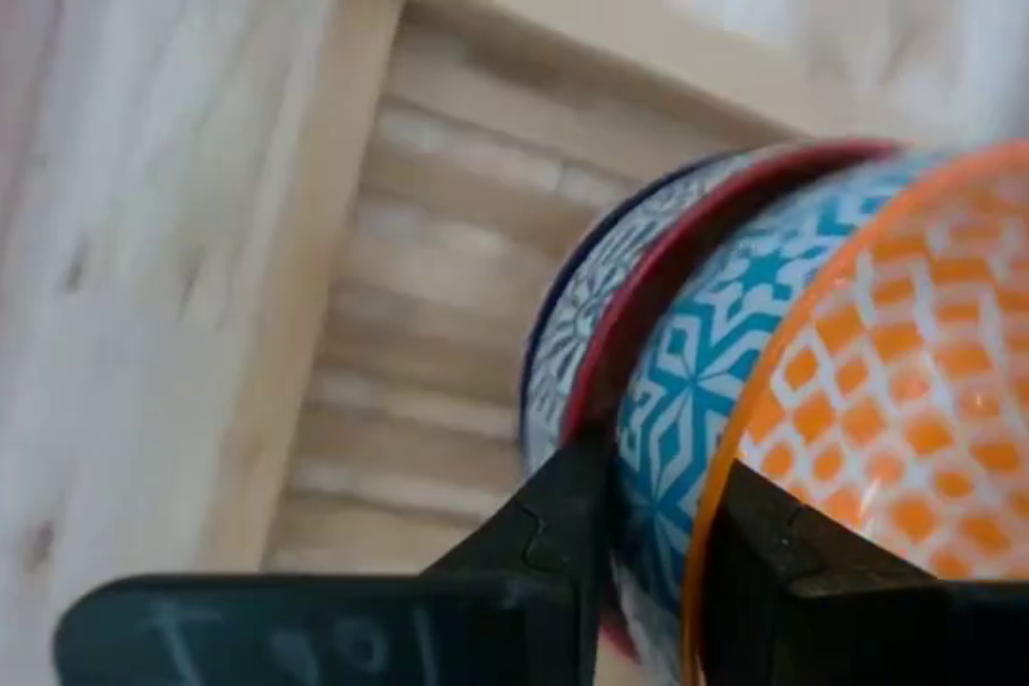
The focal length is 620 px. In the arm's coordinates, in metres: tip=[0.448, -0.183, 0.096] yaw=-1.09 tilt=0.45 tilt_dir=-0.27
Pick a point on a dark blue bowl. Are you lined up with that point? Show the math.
Dark blue bowl: pixel (545, 353)
Spot straight below the gripper: (527, 398)
Error right in the image ≈ -0.016 m (measured in the arm's xy plane; from this camera angle, the point appears right of the landing spot)
Error up in the image ≈ 0.017 m
Image right, in the arm's axes = (cos(yaw), sin(yaw)) = (cos(-1.09), sin(-1.09)) = (0.462, -0.887)
Image up, in the arm's axes = (-sin(yaw), cos(yaw)) = (0.887, 0.462)
Move = error right × image right + error up × image up = -0.016 × (0.462, -0.887) + 0.017 × (0.887, 0.462) = (0.008, 0.022) m
New position = tip + move = (0.448, -0.183) + (0.008, 0.022) = (0.456, -0.161) m
Distance to move = √(0.008² + 0.022²) = 0.023 m
Lined up (within 0.02 m)? 0.023 ≥ 0.02, so no
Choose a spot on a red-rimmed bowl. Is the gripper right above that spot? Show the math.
Red-rimmed bowl: pixel (620, 302)
Spot straight below the gripper: (527, 398)
Error right in the image ≈ -0.009 m (measured in the arm's xy plane; from this camera angle, the point appears right of the landing spot)
Error up in the image ≈ 0.026 m
Image right, in the arm's axes = (cos(yaw), sin(yaw)) = (cos(-1.09), sin(-1.09)) = (0.462, -0.887)
Image up, in the arm's axes = (-sin(yaw), cos(yaw)) = (0.887, 0.462)
Move = error right × image right + error up × image up = -0.009 × (0.462, -0.887) + 0.026 × (0.887, 0.462) = (0.019, 0.020) m
New position = tip + move = (0.448, -0.183) + (0.019, 0.020) = (0.467, -0.163) m
Distance to move = √(0.019² + 0.020²) = 0.028 m
Lined up (within 0.02 m)? 0.028 ≥ 0.02, so no
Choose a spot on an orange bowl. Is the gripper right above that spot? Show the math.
Orange bowl: pixel (934, 382)
Spot straight below the gripper: (527, 398)
Error right in the image ≈ 0.071 m
Error up in the image ≈ 0.010 m
Image right, in the arm's axes = (cos(yaw), sin(yaw)) = (cos(-1.09), sin(-1.09)) = (0.462, -0.887)
Image up, in the arm's axes = (-sin(yaw), cos(yaw)) = (0.887, 0.462)
Move = error right × image right + error up × image up = 0.071 × (0.462, -0.887) + 0.010 × (0.887, 0.462) = (0.042, -0.058) m
New position = tip + move = (0.448, -0.183) + (0.042, -0.058) = (0.490, -0.241) m
Distance to move = √(0.042² + (-0.058)²) = 0.072 m
Lined up (within 0.02 m)? 0.072 ≥ 0.02, so no
